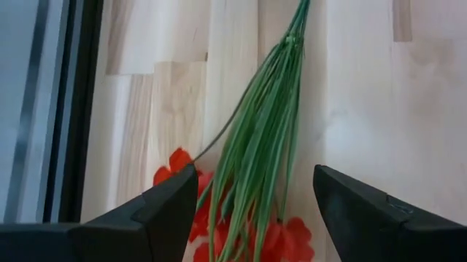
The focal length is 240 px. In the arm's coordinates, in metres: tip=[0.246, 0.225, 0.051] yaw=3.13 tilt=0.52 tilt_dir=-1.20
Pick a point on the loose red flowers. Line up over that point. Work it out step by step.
Loose red flowers: pixel (273, 241)
Going straight down, the gripper lands at: (264, 172)
Gap right in the picture ≈ 0.004 m
Gap up in the picture ≈ -0.040 m
Picture right, in the arm's axes = (cos(yaw), sin(yaw)) = (cos(3.13), sin(3.13)) = (-1.000, 0.012)
Picture up, in the arm's axes = (-sin(yaw), cos(yaw)) = (-0.012, -1.000)
Move = gap right * picture right + gap up * picture up = 0.004 * (-1.000, 0.012) + (-0.040) * (-0.012, -1.000) = (-0.004, 0.040) m
Goal = tip + move = (0.246, 0.225) + (-0.004, 0.040) = (0.242, 0.265) m
Distance to move = sqrt((-0.004)^2 + 0.040^2) = 0.040 m
Lined up to begin with (within 0.02 m)? 0.040 >= 0.02, so no
